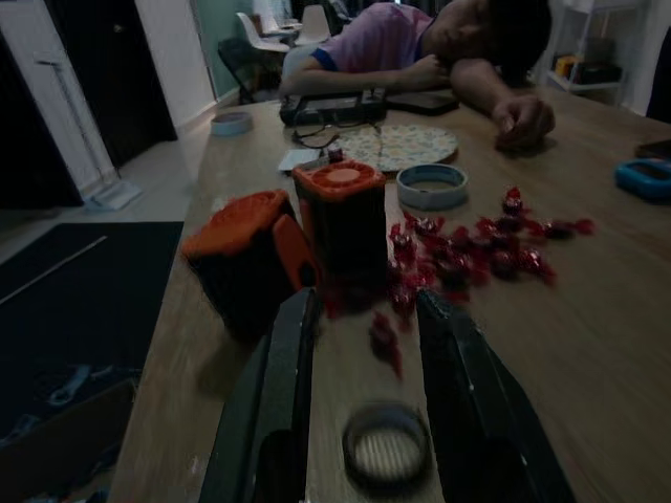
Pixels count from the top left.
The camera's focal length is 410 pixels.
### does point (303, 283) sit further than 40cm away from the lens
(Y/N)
N

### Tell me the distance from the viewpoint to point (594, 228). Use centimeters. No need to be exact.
38cm

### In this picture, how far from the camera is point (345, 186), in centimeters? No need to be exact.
30cm

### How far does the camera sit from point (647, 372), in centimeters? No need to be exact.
24cm

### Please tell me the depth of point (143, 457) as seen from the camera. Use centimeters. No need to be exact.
23cm

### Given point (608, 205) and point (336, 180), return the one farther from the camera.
Point (608, 205)

